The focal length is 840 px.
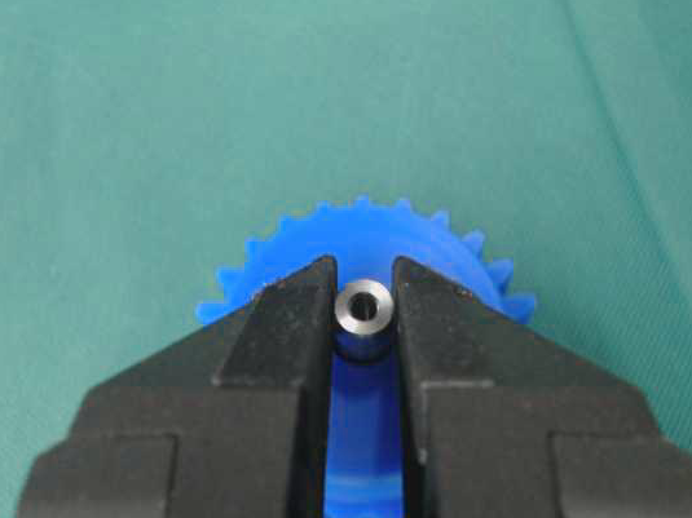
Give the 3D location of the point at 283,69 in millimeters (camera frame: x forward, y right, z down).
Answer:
(254, -19, -57)

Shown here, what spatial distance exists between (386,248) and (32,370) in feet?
0.331

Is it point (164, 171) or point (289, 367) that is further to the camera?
point (164, 171)

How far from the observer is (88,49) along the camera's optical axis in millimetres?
261

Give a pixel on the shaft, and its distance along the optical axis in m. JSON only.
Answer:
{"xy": [365, 309], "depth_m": 0.158}

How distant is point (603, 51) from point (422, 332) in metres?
0.169

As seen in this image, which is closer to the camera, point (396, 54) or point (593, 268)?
point (593, 268)

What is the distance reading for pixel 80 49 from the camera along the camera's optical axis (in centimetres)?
26.1

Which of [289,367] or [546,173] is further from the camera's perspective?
[546,173]

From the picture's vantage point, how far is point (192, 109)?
24.9 centimetres

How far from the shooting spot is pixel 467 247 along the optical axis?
183 millimetres

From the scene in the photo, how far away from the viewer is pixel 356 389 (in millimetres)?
163

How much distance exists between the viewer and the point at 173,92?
0.828 feet

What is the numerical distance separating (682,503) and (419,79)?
0.617 feet

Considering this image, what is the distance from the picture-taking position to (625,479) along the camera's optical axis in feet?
0.259

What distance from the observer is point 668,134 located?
23.6cm

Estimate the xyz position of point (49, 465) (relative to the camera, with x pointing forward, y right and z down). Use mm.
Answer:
(81, -28, 20)
